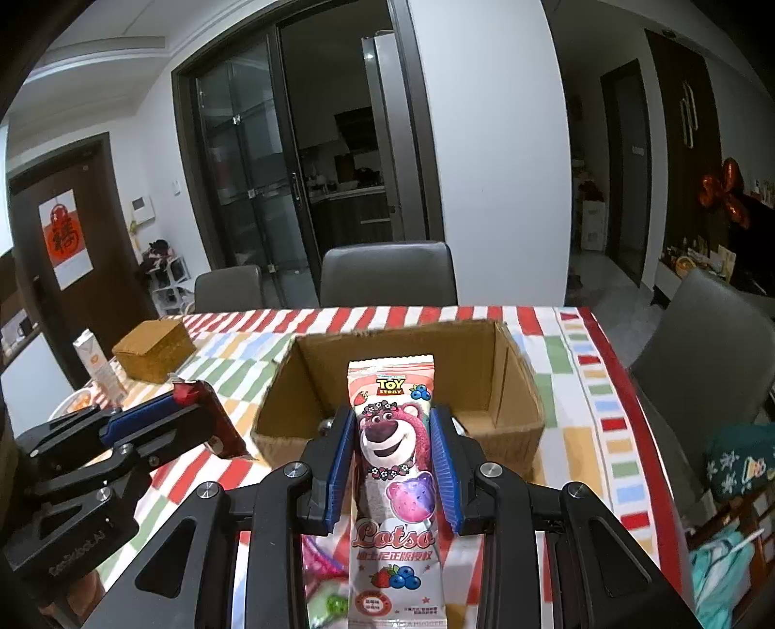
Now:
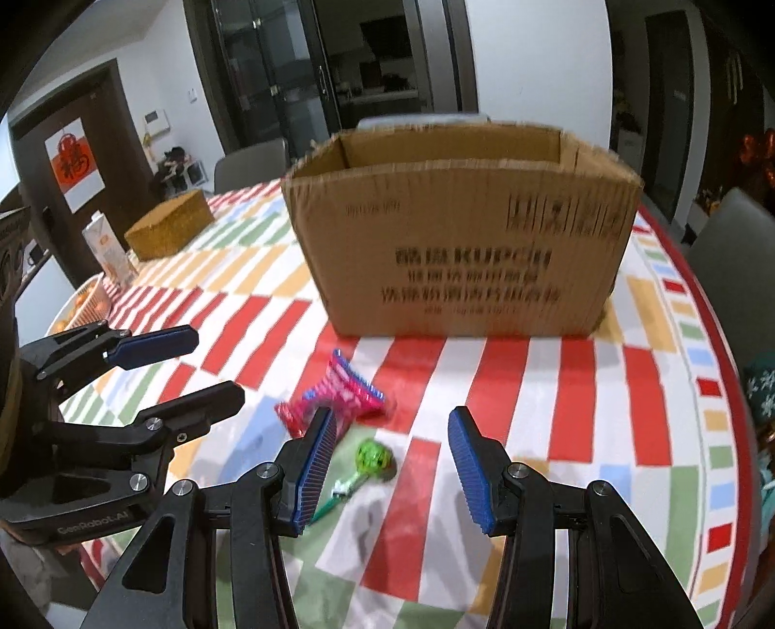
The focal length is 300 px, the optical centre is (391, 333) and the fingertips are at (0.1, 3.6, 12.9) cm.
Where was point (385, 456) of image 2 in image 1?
[345, 606]
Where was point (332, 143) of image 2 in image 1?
[288, 349]
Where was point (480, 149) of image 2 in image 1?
[420, 346]
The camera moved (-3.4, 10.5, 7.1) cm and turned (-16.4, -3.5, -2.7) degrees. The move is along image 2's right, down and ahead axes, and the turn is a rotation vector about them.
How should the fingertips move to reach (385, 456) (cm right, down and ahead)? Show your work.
Same point in image 1: (345, 606)
Lens distortion: too large to triangulate
Depth by eye ≈ 17.4 cm
Right of the camera ≈ -0.4 cm
Down from the camera ≈ 7.6 cm
Offset = (right, down, depth) − fingertips = (-0.4, 7.6, 17.4) − (0.1, 3.6, 12.9) = (-0.5, 4.0, 4.5) cm
Is that point where the fingertips would close? no
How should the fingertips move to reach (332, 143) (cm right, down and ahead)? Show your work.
Same point in image 1: (288, 349)
Lens distortion: too large to triangulate
Depth by eye ≈ 23.4 cm
Right of the camera ≈ -5.6 cm
Down from the camera ≈ -17.7 cm
Offset = (right, down, depth) − fingertips = (-5.6, -17.7, 23.4) − (0.1, 3.6, 12.9) = (-5.7, -21.3, 10.5) cm
Is that point where the fingertips would close? no
